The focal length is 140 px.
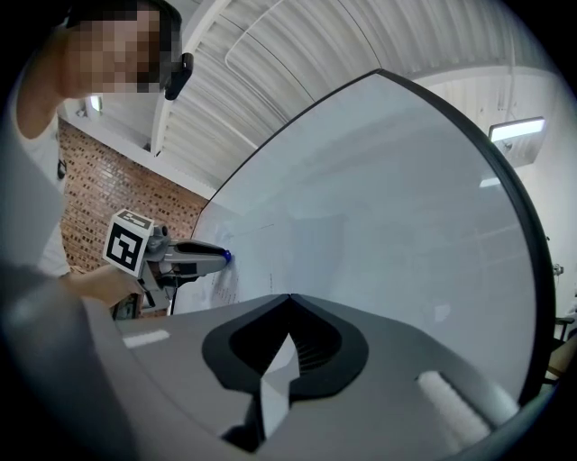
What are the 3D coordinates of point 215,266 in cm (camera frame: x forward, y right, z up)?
(20.6, -12.1, -6.3)

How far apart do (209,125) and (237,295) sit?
1.861 meters

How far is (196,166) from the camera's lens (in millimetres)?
1720

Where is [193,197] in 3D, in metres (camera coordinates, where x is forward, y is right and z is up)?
(1.862, -1.510, 0.498)

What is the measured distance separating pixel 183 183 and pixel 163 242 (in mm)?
2248

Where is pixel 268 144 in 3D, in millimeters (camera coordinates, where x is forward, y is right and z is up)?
(362, -62, 251)

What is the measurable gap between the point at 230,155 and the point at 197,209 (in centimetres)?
98.6

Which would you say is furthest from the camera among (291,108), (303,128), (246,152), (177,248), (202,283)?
(246,152)

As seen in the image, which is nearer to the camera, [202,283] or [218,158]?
[202,283]

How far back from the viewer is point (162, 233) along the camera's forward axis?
191 millimetres

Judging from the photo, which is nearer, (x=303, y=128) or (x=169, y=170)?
(x=303, y=128)

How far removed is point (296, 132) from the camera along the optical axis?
260 millimetres

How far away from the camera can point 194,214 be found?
184.3cm

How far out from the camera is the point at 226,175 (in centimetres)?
188.0

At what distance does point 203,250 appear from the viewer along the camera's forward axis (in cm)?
22.8

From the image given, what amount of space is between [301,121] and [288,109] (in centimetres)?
117.3

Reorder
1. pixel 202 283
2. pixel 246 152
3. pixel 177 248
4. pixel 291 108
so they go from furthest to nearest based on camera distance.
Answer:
pixel 246 152, pixel 291 108, pixel 202 283, pixel 177 248

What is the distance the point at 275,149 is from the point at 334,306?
0.334 metres

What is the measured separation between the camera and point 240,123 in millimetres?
1200

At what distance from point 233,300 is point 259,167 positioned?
29.6cm

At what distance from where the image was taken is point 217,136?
1.342 metres

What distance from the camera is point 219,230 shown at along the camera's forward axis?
342 mm

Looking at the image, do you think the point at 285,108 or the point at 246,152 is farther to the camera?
the point at 246,152
